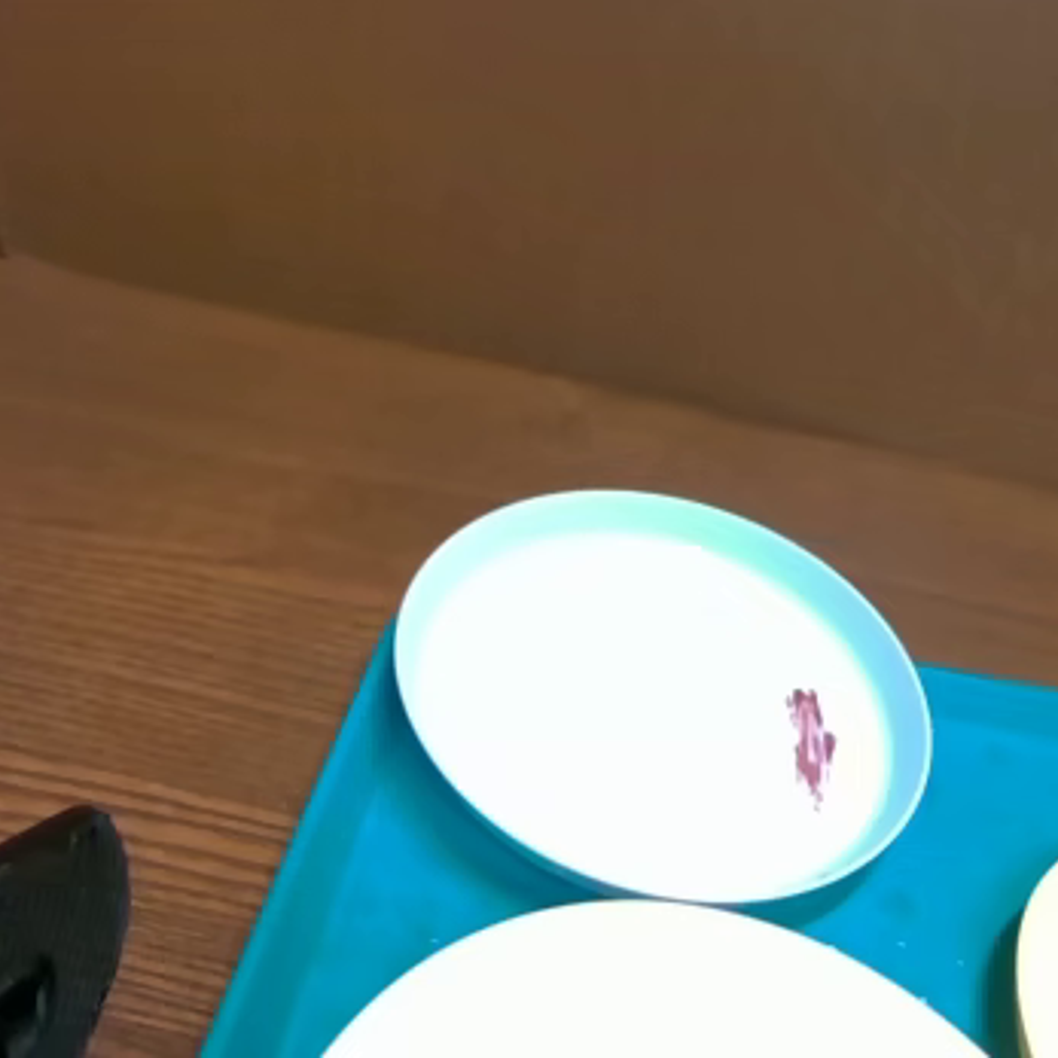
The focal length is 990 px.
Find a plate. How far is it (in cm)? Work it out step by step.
Pixel: (669, 711)
Edges: (416, 576), (907, 822)
Size in the image = sqrt((907 - 416)^2 + (822 - 576)^2) = 549 px
Real size ≈ 18.0 cm
Depth = focal length * real size / size in the image = 990 * 18.0 / 549 = 32.5 cm
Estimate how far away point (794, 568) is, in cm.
39.7
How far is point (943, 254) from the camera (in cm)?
55.5
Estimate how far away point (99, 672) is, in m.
0.328
